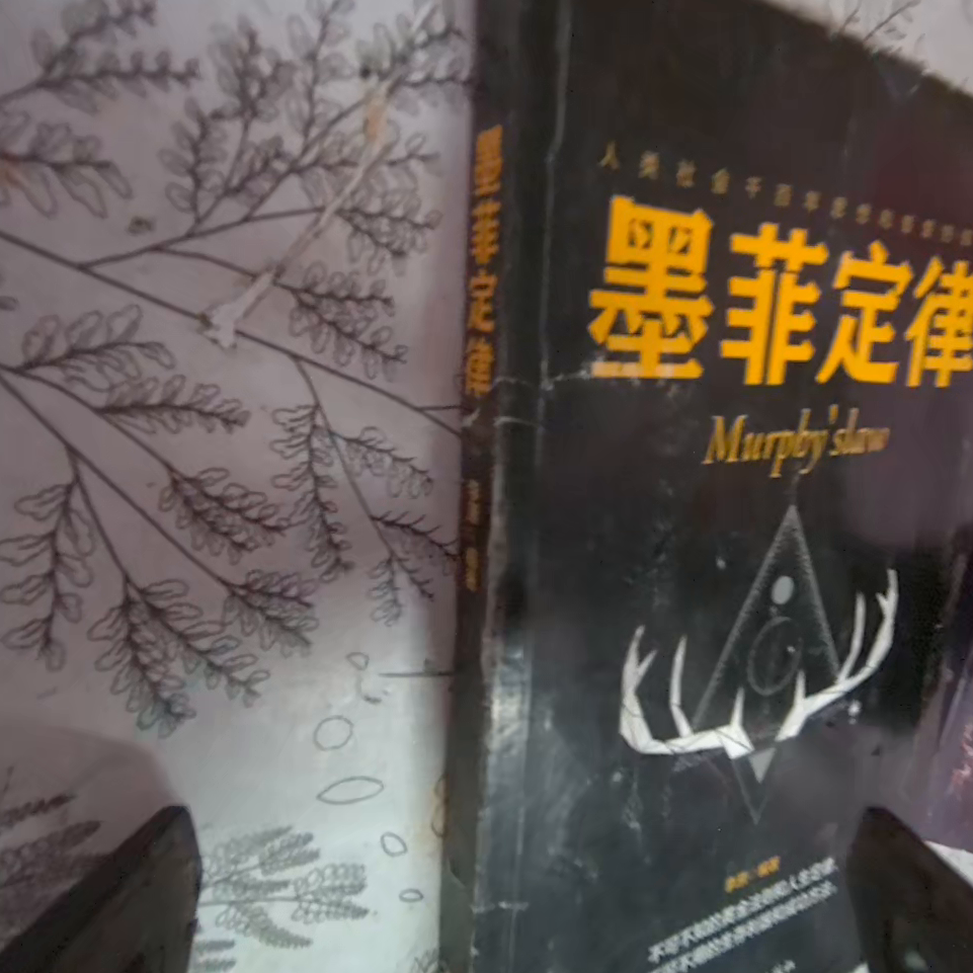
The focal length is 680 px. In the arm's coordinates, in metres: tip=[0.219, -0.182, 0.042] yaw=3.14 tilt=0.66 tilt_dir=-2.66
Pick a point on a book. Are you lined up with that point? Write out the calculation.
Book: at (747, 208)
Where the gripper would land if it went straight down: (416, 739)
Gap right in the image: about 0.058 m
Gap up in the image: about 0.086 m
Image right, in the arm's axes = (cos(yaw), sin(yaw)) = (cos(3.14), sin(3.14)) = (-1.000, 0.002)
Image up, in the arm's axes = (-sin(yaw), cos(yaw)) = (-0.002, -1.000)
Move = gap right * image right + gap up * image up = 0.058 * (-1.000, 0.002) + 0.086 * (-0.002, -1.000) = (-0.058, -0.086) m
New position = tip + move = (0.219, -0.182) + (-0.058, -0.086) = (0.161, -0.268) m
Length of the move = sqrt((-0.058)^2 + (-0.086)^2) = 0.104 m
Lined up (within 0.02 m)? 0.104 >= 0.02, so no
